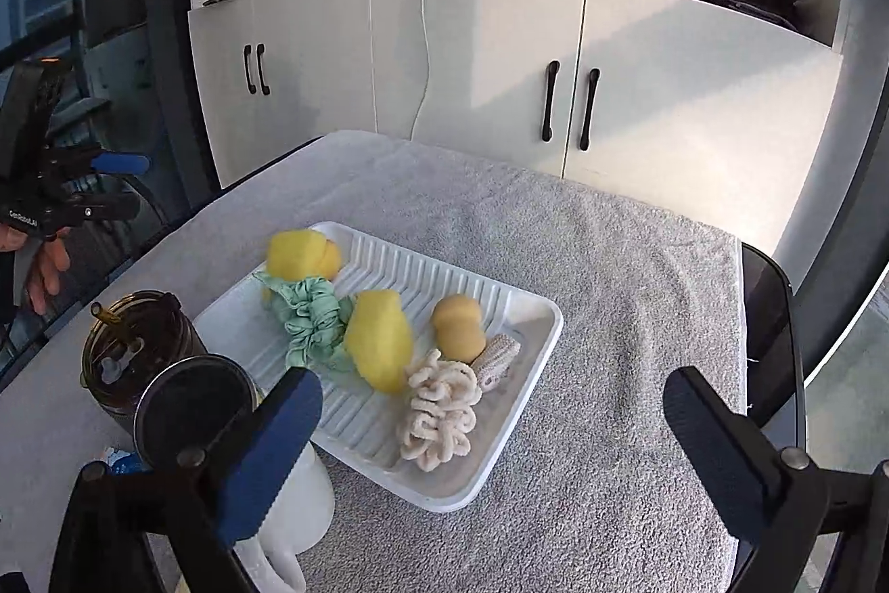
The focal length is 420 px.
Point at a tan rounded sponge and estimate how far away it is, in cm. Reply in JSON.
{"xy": [460, 327], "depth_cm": 31.2}
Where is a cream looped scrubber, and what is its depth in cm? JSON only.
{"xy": [440, 415], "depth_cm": 23.6}
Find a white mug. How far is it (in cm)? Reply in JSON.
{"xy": [291, 520], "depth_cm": 16.7}
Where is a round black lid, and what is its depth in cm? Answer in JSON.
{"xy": [196, 408], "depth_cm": 15.5}
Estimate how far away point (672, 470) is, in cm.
24.9
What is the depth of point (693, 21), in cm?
45.0
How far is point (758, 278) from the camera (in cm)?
43.8
